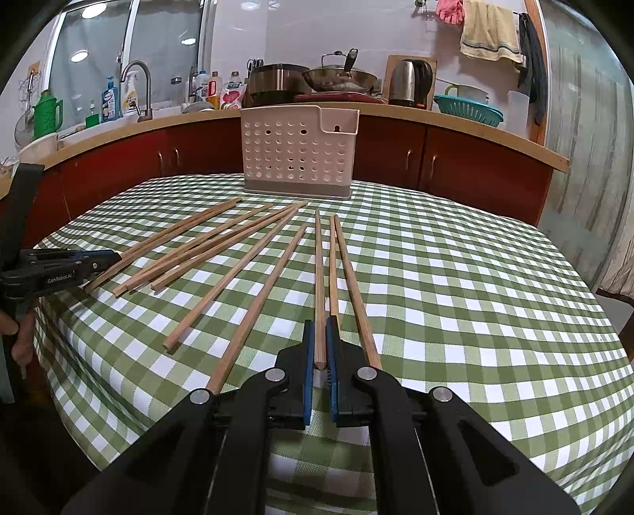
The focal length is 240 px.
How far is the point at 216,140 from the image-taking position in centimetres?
79.7

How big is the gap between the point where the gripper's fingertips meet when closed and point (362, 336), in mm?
32

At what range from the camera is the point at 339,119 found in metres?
0.345

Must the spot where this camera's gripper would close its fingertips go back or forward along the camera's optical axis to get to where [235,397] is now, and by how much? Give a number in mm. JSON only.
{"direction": "back", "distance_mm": 65}

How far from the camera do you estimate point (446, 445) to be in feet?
0.142

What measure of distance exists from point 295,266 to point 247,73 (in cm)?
142.8

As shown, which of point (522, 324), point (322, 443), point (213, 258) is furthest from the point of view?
point (213, 258)

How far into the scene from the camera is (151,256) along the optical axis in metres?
0.216

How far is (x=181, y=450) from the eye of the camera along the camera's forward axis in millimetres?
40

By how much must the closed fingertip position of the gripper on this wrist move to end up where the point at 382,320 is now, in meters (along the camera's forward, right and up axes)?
(0.031, 0.042, 0.000)

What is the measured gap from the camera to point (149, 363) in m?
0.117

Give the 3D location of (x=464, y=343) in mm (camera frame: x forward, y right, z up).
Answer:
(142, 101, -53)

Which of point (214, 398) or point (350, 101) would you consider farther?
point (350, 101)

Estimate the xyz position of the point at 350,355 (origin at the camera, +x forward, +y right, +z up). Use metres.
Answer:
(0.091, 0.013, -0.035)

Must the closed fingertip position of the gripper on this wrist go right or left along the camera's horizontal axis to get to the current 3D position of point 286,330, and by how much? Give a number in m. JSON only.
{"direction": "left", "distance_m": 0.022}

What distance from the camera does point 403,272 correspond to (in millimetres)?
213

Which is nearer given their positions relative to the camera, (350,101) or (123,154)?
(123,154)

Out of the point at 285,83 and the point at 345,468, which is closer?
the point at 345,468

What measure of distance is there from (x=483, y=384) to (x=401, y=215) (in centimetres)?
26.5

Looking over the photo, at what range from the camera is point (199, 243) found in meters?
0.240

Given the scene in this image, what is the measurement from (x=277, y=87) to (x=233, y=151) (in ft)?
1.235

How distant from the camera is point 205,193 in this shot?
400 millimetres

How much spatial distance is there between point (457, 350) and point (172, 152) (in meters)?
0.929

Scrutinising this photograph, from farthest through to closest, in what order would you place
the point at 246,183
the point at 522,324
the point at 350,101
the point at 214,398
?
the point at 350,101 → the point at 246,183 → the point at 522,324 → the point at 214,398

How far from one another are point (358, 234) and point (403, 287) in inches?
3.89

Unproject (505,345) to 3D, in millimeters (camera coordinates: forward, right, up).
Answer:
(136, 140, -59)

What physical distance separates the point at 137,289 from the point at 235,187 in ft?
0.988
